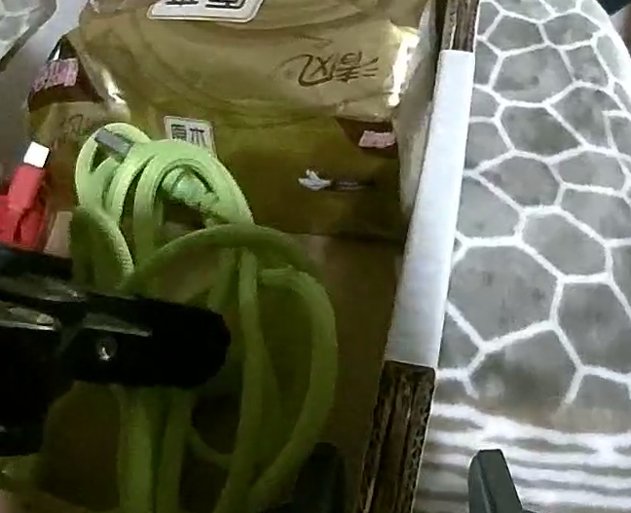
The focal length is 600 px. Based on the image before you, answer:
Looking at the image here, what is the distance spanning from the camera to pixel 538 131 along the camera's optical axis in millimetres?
216

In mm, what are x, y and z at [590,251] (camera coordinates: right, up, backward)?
(90, 3, -182)

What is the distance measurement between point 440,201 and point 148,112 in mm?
99

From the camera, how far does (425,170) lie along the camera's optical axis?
0.412ft

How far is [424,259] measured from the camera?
4.42 inches

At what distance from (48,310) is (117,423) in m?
0.088

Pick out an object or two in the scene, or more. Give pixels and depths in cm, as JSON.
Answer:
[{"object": "honeycomb-patterned grey-white blanket", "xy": [555, 204], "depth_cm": 19.4}]

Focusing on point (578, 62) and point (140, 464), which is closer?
point (140, 464)

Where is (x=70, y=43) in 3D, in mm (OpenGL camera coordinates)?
(-83, 71, -180)

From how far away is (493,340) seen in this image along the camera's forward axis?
0.553 feet

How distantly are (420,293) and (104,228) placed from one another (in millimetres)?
78

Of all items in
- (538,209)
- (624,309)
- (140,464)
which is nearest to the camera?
(140,464)

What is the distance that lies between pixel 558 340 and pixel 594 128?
98mm

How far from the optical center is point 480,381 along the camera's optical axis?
0.162 m

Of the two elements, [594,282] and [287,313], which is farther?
[594,282]

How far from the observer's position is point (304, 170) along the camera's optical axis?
0.173 m

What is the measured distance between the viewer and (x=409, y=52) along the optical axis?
0.161 metres

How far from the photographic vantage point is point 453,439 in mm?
152
